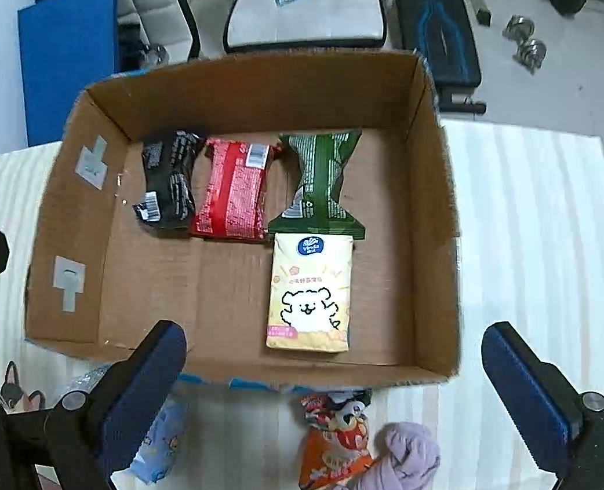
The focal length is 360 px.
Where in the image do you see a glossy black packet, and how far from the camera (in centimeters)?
(167, 185), 32.6 centimeters

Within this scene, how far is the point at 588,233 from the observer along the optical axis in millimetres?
302

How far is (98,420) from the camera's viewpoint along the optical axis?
62mm

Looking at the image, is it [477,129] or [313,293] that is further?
[477,129]

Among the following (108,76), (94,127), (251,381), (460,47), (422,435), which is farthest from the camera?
(460,47)

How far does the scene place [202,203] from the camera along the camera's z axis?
338 millimetres

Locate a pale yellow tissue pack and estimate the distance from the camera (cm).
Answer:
(310, 298), 26.4 cm

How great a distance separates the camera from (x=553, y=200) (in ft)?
1.04

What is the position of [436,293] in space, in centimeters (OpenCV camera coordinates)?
(9.4, 3.5, 23.7)

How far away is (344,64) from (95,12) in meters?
0.75

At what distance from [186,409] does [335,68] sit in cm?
33.6

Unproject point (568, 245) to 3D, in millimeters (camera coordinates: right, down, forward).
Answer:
(281, 6, 303)

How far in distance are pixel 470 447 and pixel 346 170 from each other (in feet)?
0.97

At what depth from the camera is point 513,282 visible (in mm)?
304

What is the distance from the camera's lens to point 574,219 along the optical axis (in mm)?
308

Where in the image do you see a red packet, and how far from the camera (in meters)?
[234, 200], 0.312 meters

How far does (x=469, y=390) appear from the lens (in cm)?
28.5

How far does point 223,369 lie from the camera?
0.851ft

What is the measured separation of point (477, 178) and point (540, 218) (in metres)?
0.08

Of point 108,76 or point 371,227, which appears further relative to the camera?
point 108,76

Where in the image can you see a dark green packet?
(321, 188)

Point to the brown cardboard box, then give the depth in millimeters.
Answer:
(428,188), 261 millimeters
